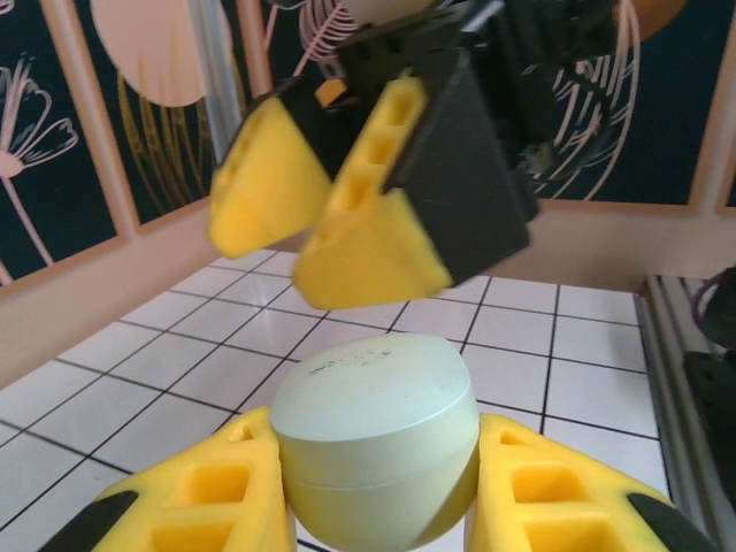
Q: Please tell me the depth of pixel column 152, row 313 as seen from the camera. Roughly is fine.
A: 69 cm, roughly.
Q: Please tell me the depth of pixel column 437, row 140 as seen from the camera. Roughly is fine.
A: 11 cm, roughly.
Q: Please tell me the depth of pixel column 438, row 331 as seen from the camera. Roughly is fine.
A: 59 cm, roughly.
